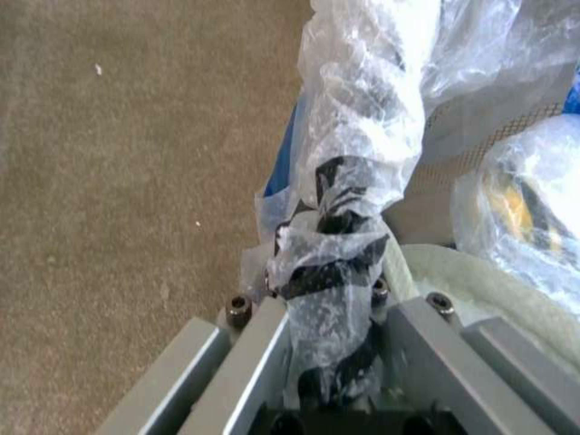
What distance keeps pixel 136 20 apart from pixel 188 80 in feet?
0.465

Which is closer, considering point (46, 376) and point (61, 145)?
point (46, 376)

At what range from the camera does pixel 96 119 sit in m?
0.409

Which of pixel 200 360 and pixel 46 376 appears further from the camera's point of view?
pixel 46 376

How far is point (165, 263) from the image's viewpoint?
35.9 cm

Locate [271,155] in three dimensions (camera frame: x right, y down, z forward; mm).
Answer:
(-28, -79, 475)

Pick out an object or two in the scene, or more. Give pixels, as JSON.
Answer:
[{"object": "crinkled clear plastic bag", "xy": [362, 121]}]

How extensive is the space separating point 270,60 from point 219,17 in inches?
4.82

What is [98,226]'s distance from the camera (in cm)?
35.2

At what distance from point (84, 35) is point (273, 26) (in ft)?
1.129

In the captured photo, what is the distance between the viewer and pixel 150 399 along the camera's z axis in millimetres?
69

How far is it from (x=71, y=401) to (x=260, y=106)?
399 mm

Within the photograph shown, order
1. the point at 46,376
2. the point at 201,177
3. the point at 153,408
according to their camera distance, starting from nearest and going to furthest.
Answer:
the point at 153,408 → the point at 46,376 → the point at 201,177

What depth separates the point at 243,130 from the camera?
0.480 metres

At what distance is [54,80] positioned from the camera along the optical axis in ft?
1.364

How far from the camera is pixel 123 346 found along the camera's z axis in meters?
0.311

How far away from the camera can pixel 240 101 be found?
504mm

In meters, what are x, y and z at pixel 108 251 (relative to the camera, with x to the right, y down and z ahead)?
(-0.214, 0.028, 0.345)
